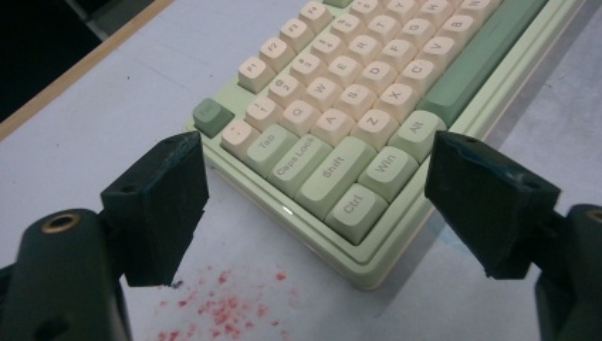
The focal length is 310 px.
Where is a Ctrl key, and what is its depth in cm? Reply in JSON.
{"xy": [354, 216], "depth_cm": 12.5}
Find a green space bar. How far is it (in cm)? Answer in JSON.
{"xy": [447, 97], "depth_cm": 14.2}
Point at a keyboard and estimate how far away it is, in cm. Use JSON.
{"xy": [375, 73], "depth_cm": 16.2}
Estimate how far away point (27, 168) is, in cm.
27.2
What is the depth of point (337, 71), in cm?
17.0
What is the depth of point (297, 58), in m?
0.180
